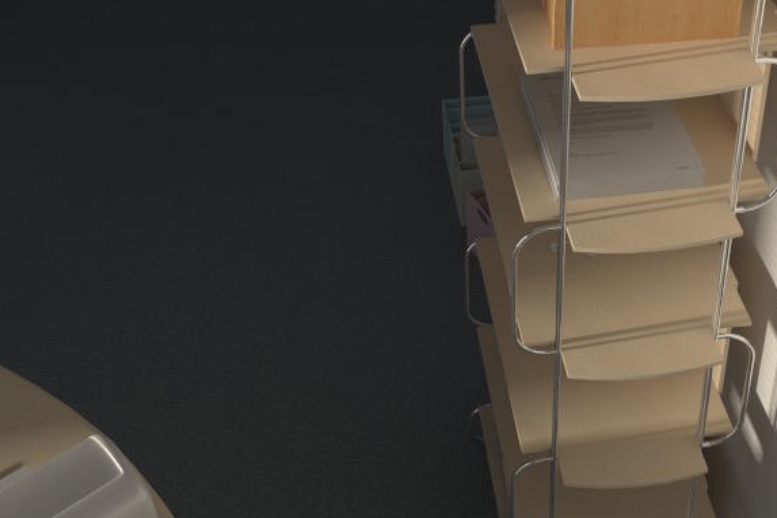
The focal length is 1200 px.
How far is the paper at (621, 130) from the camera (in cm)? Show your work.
Endpoints: (520, 72), (703, 185)
Actual size ≈ 32.8 cm
Apparent size = √((703 − 520)² + (185 − 72)²) = 215 px
Depth = focal length × actual size / apparent size = 1200 × 32.8 / 215 = 183.1 cm
